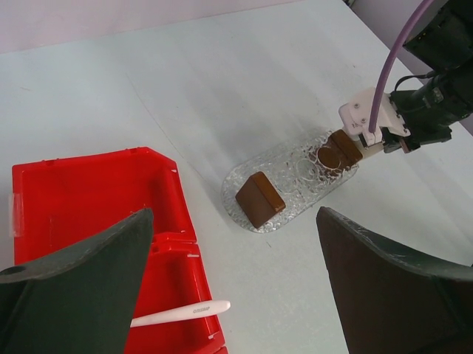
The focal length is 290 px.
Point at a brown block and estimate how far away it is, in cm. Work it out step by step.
Pixel: (259, 198)
Edge pixels: (246, 182), (271, 217)
Size in the image = √((271 − 246)² + (217 − 182)²) = 43 px
True size ≈ 5.7 cm
Distance = focal length × true size / size in the image = 290 × 5.7 / 43 = 38.4 cm
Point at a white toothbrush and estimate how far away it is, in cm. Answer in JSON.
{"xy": [204, 309], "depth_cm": 30.9}
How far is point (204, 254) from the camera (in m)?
0.390
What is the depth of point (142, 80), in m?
0.491
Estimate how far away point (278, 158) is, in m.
0.495
